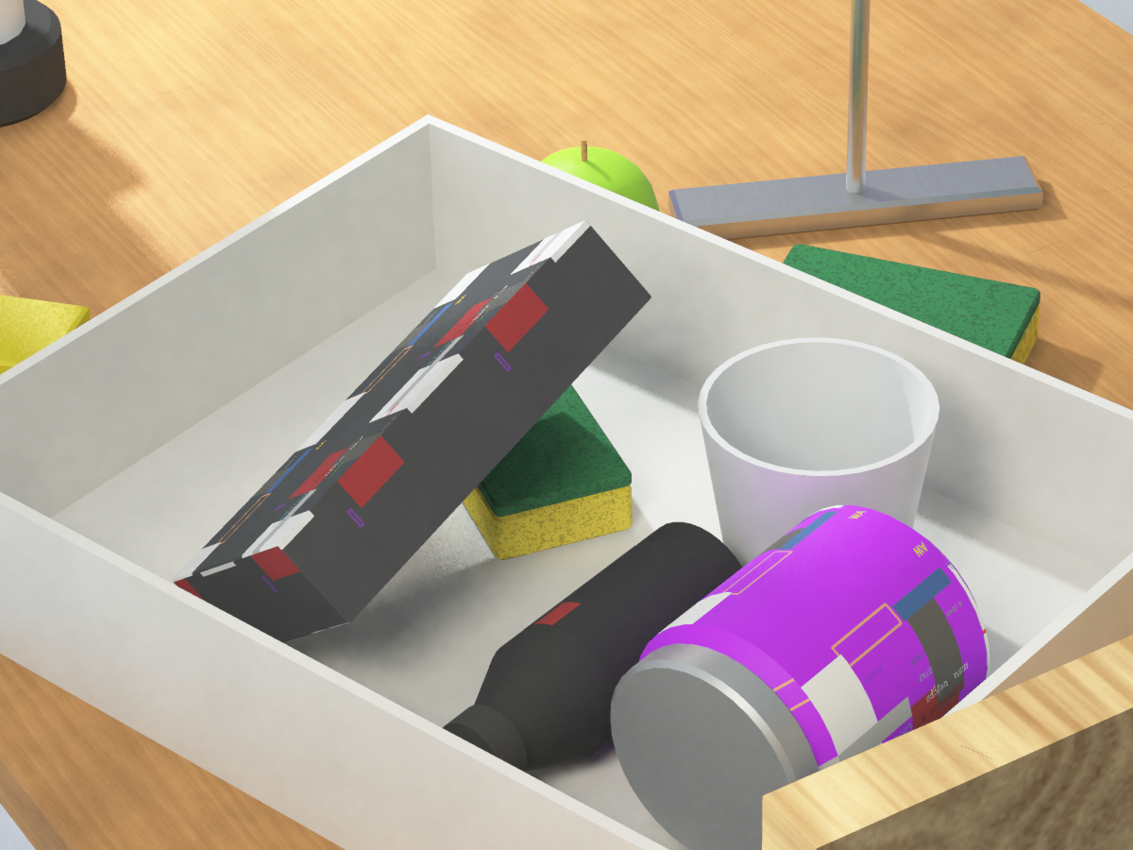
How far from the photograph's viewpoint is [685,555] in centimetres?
135.9

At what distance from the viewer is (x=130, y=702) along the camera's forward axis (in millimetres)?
1360

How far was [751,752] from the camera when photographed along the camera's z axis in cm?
124.7

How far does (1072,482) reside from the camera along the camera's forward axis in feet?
4.653

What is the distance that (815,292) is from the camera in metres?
1.462

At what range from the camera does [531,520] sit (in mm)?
1432

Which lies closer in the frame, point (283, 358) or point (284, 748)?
point (284, 748)

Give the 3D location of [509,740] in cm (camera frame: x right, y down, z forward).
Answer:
(-2.0, 10.9, 129.9)

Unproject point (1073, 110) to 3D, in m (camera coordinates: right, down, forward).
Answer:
(0.230, -0.143, 1.710)

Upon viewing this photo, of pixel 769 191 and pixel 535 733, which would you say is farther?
pixel 769 191

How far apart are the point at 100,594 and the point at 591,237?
0.223 m

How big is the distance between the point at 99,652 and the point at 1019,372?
357 millimetres

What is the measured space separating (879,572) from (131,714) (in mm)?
281

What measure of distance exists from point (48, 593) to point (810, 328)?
320 millimetres

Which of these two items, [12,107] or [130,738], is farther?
[12,107]

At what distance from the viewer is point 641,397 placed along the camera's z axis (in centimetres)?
152.7

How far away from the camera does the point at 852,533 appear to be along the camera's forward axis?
130.2 centimetres
